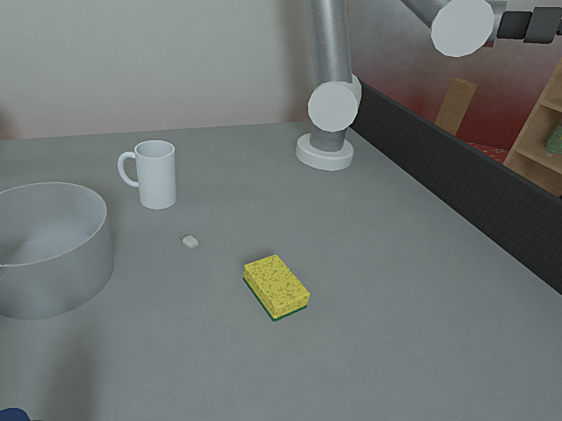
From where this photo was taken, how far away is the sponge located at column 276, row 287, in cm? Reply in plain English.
The distance between the lens and the sponge located at column 276, row 287 is 50.3 cm.
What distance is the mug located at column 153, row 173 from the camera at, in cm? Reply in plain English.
The range from the camera to the mug located at column 153, row 173 is 60.8 cm.
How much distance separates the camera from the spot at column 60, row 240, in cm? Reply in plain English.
The range from the camera to the spot at column 60, row 240 is 55.2 cm.
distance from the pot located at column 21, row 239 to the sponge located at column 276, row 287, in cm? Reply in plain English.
The vector from the pot located at column 21, row 239 to the sponge located at column 276, row 287 has a length of 38.4 cm.
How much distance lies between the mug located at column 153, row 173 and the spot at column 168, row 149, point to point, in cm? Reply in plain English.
Taking depth into account, the mug located at column 153, row 173 and the spot at column 168, row 149 are 6.1 cm apart.
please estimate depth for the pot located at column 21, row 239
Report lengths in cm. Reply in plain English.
In camera coordinates, the pot located at column 21, row 239 has a depth of 53.3 cm.
